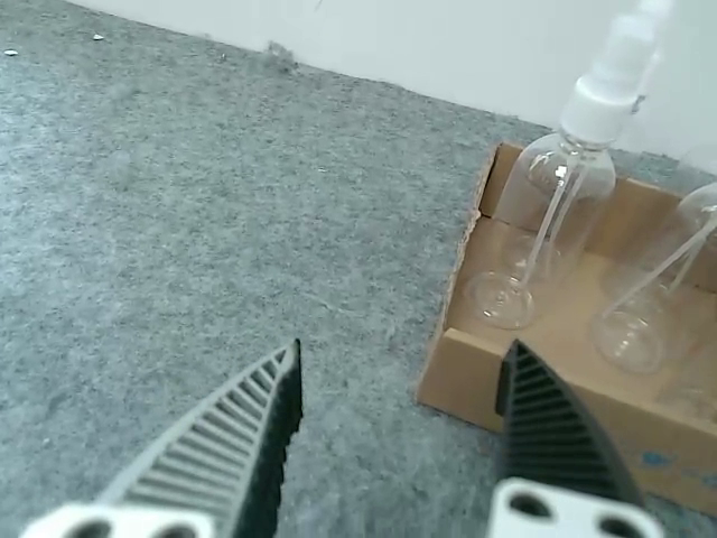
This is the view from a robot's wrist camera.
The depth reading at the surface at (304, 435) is 21.1 centimetres.
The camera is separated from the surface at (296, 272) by 27.5 centimetres.
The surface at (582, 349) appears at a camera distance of 25.9 centimetres.
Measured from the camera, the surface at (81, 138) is 33.6 centimetres away.
